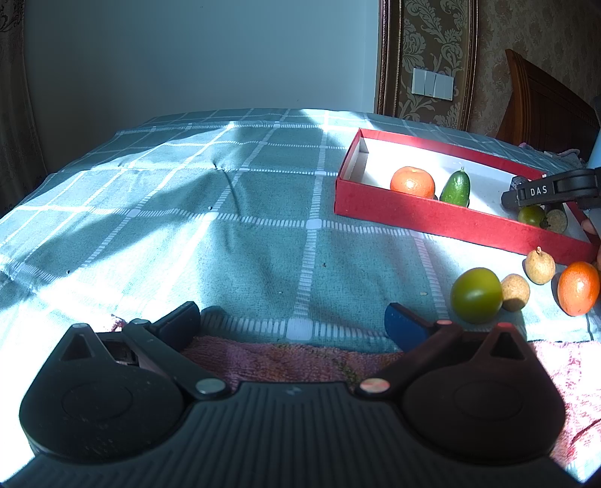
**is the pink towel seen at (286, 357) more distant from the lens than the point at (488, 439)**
yes

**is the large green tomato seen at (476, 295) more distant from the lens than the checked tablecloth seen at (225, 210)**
no

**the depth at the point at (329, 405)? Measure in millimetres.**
About 51 millimetres.

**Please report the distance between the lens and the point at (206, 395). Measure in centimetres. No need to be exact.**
Somewhere near 6 centimetres.

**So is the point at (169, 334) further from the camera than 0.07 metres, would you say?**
yes

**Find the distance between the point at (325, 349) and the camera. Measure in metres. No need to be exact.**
0.12 metres from the camera.

